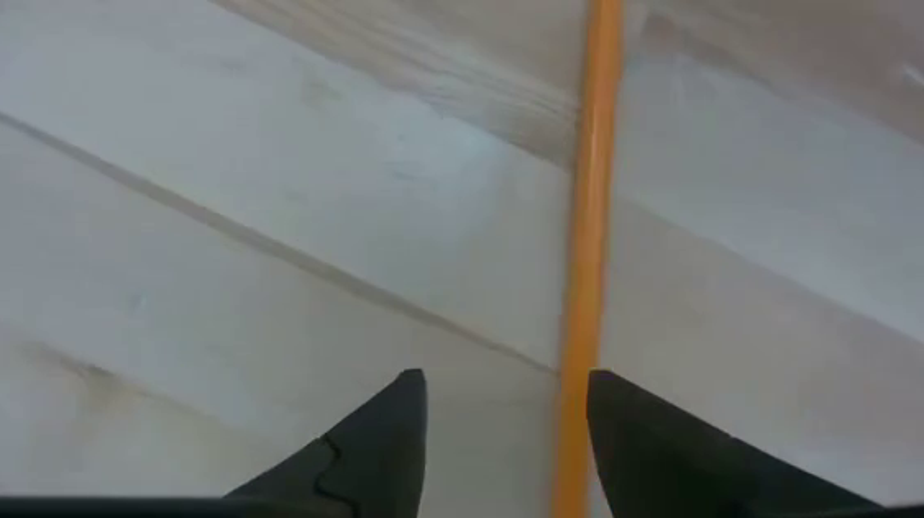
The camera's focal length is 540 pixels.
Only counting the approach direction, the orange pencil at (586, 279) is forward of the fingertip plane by 0.9 inches.
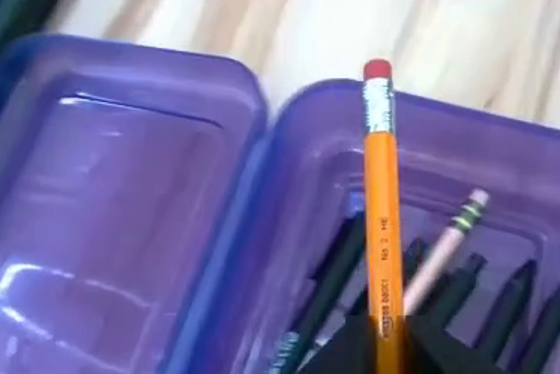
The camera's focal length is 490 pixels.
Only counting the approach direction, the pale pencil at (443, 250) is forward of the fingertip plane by 3.0 inches.
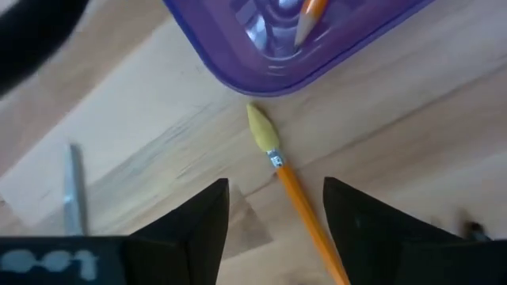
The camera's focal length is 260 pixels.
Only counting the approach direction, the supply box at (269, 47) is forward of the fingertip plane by 1.0 inches.
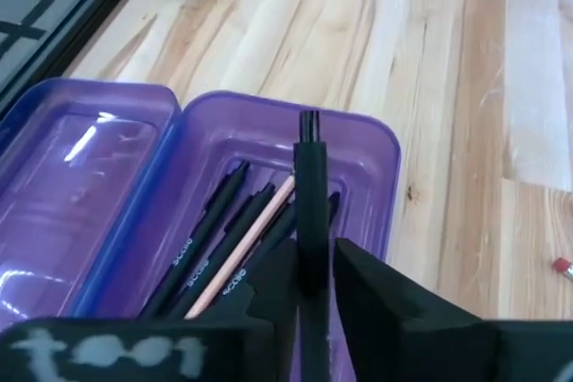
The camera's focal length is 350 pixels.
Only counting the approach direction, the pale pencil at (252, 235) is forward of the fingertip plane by 3.5 inches.
